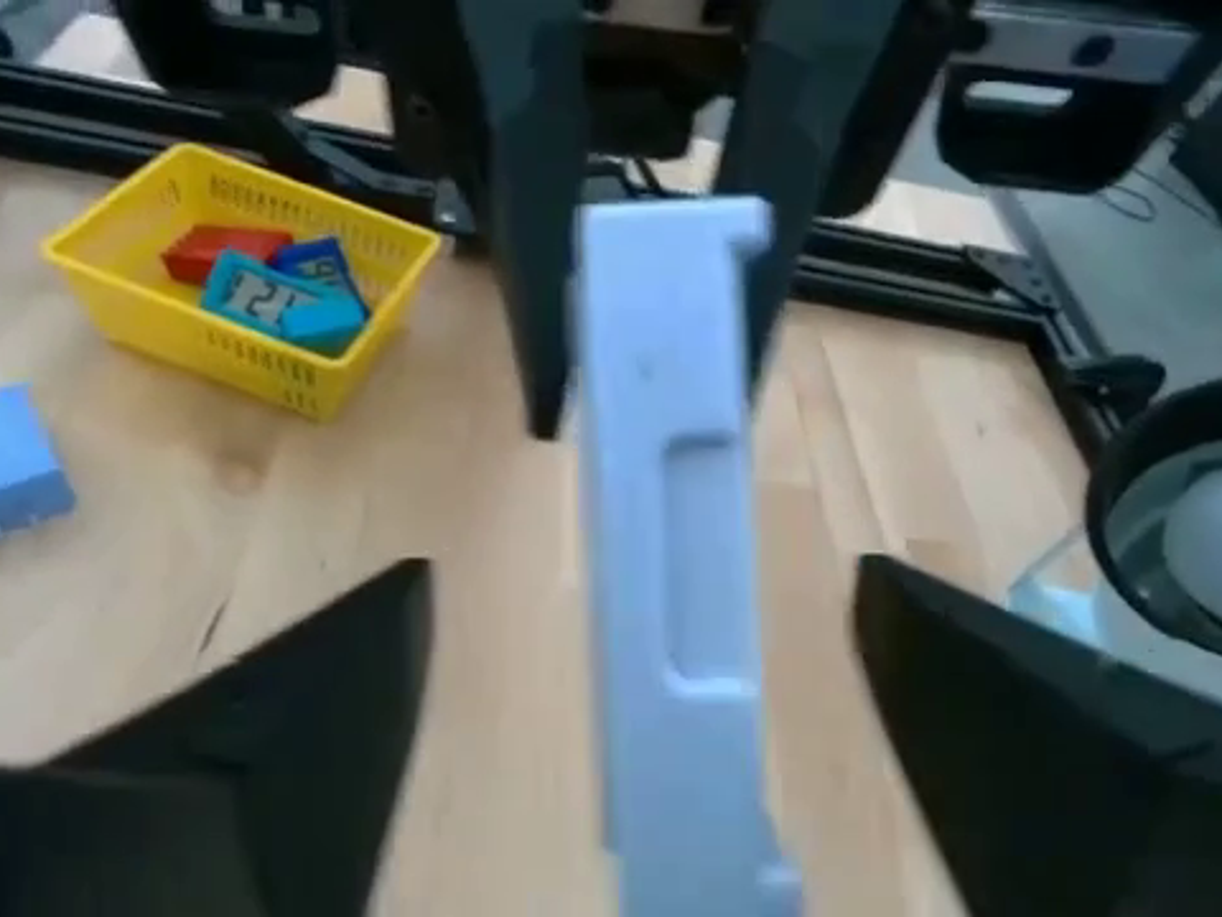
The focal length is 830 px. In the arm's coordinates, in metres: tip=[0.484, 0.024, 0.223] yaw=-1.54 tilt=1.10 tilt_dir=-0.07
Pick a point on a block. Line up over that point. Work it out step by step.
Block: pixel (670, 459)
Where the gripper would land: (655, 595)
Error right in the picture ~ -0.008 m
Error up in the picture ~ -0.010 m, after correcting for the viewing angle (in raw pixels, the point is above the landing spot)
Picture right, in the arm's axes = (cos(yaw), sin(yaw)) = (cos(-1.54), sin(-1.54)) = (0.031, -1.000)
Picture up, in the arm's axes = (-sin(yaw), cos(yaw)) = (1.000, 0.031)
Move = error right * picture right + error up * picture up = -0.008 * (0.031, -1.000) + (-0.010) * (1.000, 0.031) = (-0.010, 0.008) m
New position = tip + move = (0.484, 0.024) + (-0.010, 0.008) = (0.474, 0.032) m
Distance to move = sqrt((-0.010)**2 + 0.008**2) = 0.013 m
Already lined up (within 0.02 m)? 0.013 < 0.02, so yes
